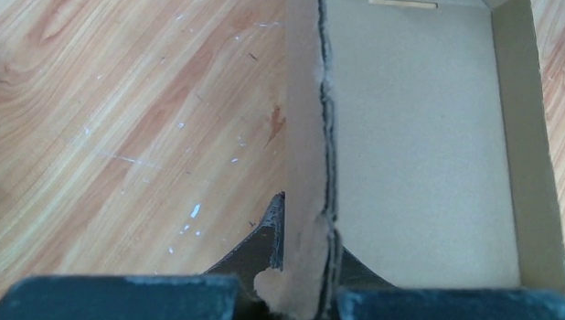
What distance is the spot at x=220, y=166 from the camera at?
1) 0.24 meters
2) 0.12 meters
1) 0.24 meters
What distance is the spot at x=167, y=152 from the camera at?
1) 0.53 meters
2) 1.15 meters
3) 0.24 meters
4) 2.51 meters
3) 0.24 meters
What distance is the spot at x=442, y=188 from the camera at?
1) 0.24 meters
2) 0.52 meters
1) 0.24 meters
